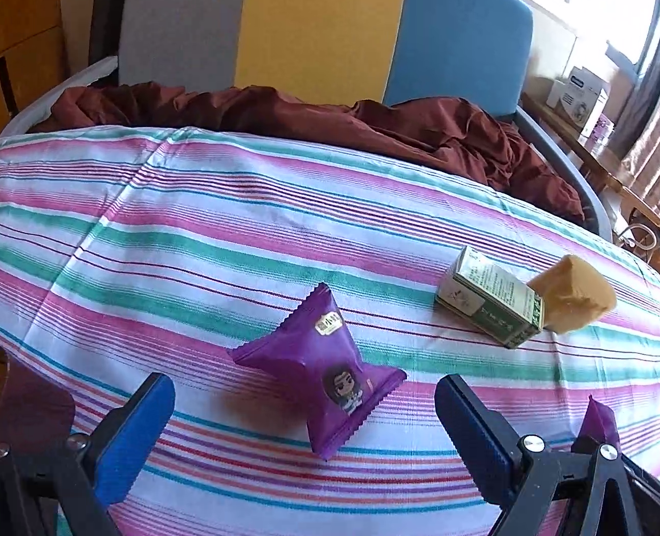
**Question:** Along the viewing direction, how far away is pixel x=443, y=98? Round it.
**Answer:** Roughly 42 cm.

**Question:** Along the viewing direction, how far away is pixel x=121, y=119? Round it.
**Answer:** Roughly 34 cm.

**Question:** Along the viewing direction, how far away is pixel x=478, y=41? Round it.
**Answer:** Roughly 57 cm.

**Question:** Along the viewing direction, how far away is pixel x=163, y=39? Round it.
**Answer:** Roughly 58 cm.

